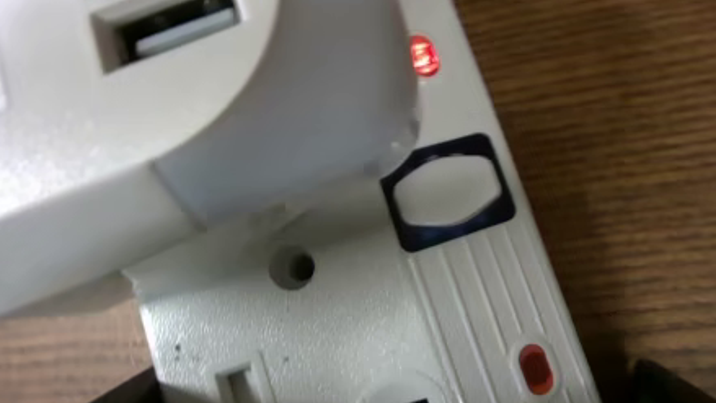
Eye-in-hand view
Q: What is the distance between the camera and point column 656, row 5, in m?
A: 0.098 m
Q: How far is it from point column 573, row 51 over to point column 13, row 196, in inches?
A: 3.7 in
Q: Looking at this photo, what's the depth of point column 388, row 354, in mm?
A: 77 mm
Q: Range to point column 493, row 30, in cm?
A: 10.7 cm
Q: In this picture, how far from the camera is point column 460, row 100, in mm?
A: 80 mm
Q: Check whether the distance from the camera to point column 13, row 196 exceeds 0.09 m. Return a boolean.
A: false
